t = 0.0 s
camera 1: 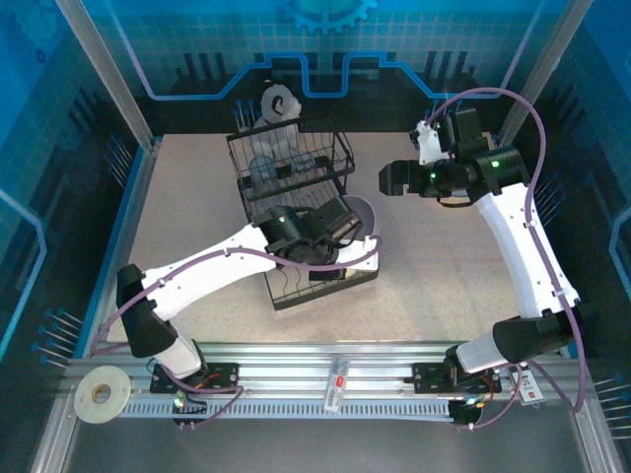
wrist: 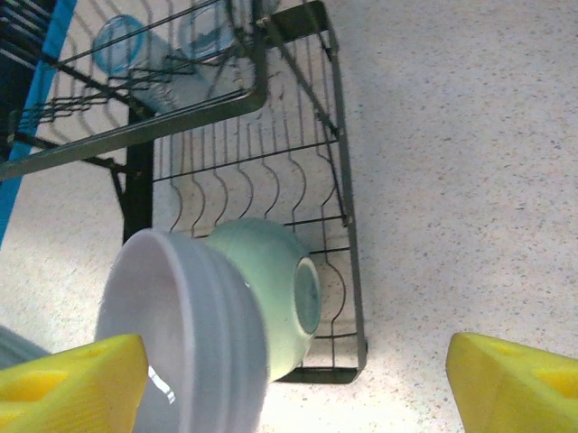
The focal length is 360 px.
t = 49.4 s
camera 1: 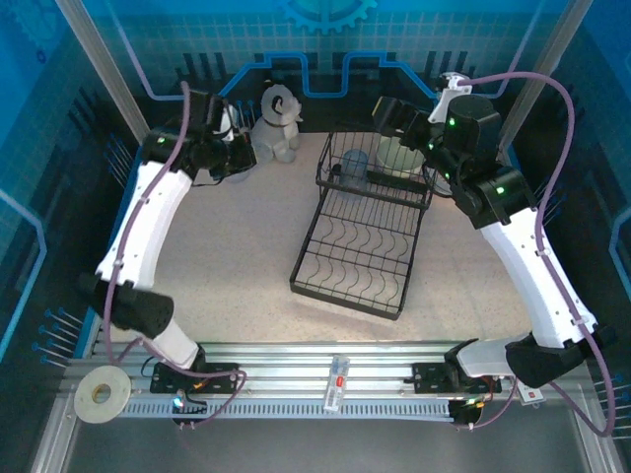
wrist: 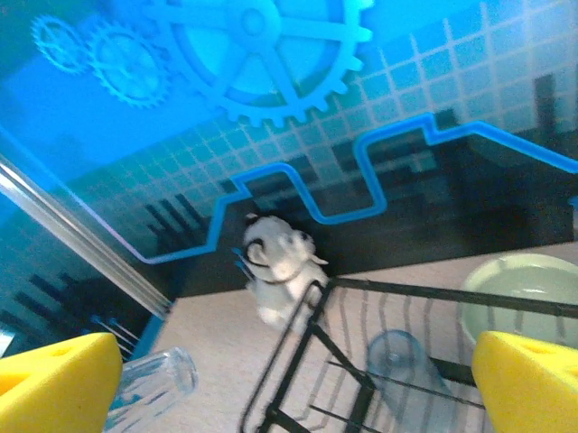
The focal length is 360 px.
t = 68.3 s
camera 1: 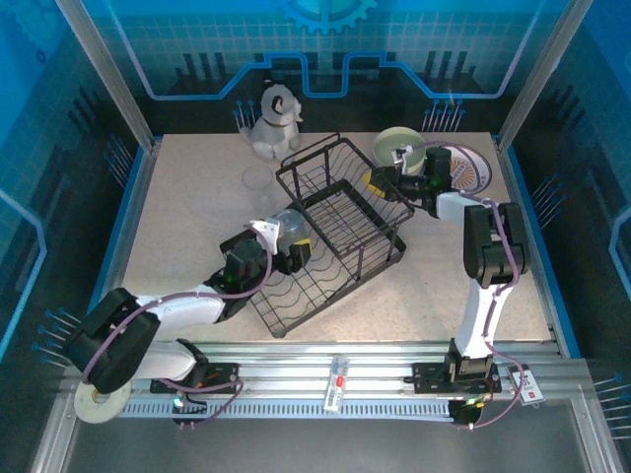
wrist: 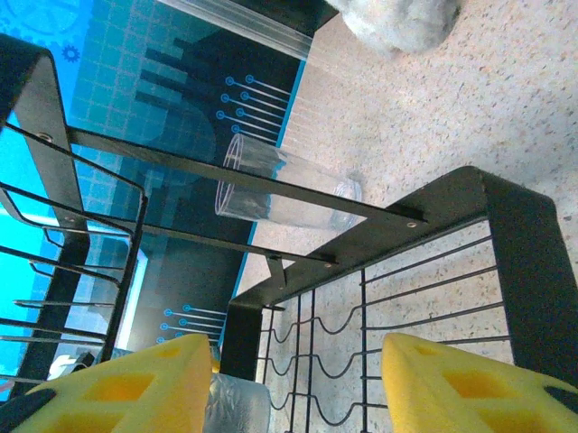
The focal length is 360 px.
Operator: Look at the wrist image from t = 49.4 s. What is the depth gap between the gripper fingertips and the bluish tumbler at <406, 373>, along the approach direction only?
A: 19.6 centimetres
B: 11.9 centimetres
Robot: A
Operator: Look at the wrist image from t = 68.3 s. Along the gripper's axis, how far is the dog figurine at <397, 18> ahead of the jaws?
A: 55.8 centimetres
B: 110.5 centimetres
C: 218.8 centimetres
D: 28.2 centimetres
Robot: D
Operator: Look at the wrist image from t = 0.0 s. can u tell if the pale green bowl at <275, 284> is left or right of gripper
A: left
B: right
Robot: A
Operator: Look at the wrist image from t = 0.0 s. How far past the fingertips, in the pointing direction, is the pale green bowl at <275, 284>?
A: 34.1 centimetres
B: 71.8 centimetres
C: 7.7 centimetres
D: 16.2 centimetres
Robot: D
